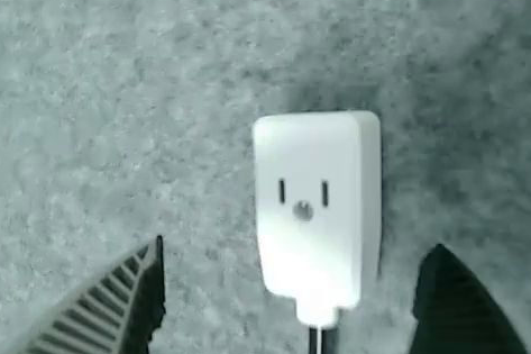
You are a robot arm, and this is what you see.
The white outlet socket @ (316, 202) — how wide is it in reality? 3.5 cm
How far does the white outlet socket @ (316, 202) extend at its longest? 6.0 cm
